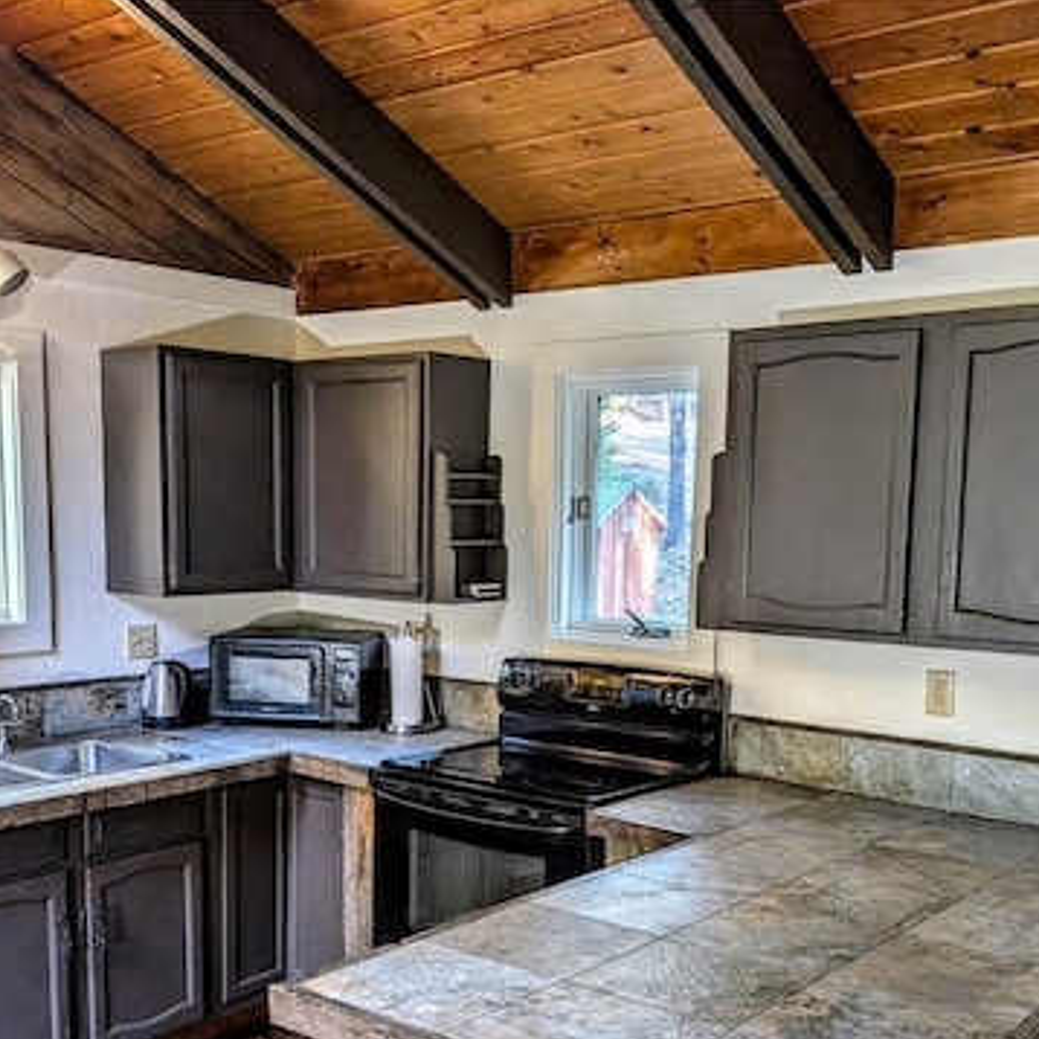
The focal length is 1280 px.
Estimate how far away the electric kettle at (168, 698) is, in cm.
400.8
